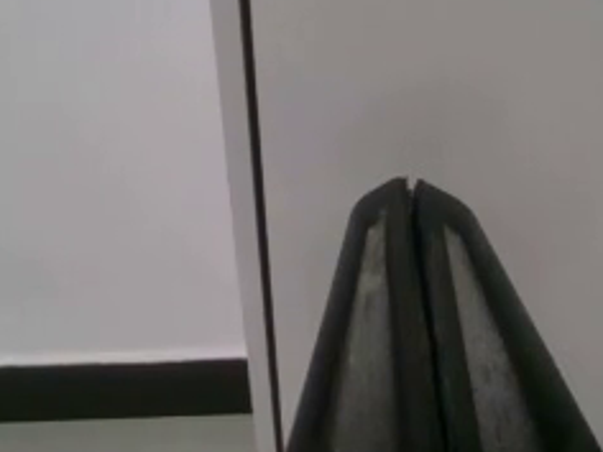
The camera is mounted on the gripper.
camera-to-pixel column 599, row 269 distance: 0.323 meters
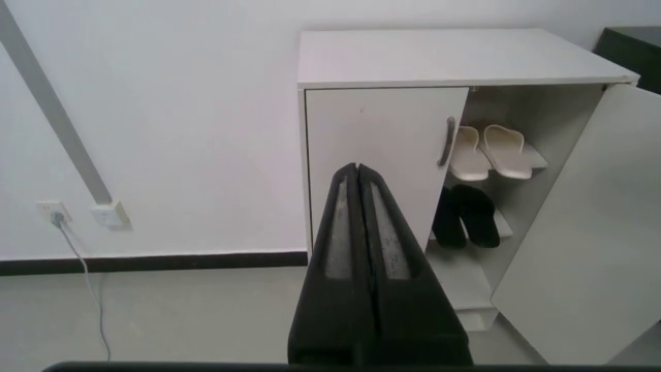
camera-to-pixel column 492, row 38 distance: 0.620 meters
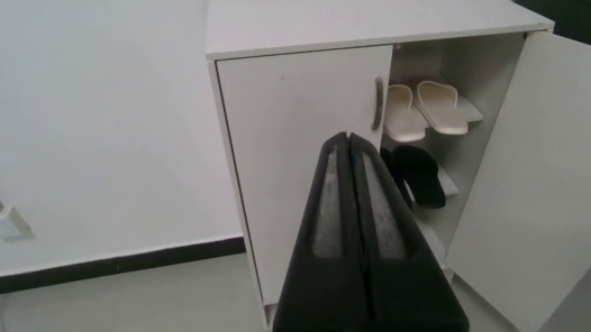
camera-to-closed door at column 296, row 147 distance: 0.554 meters
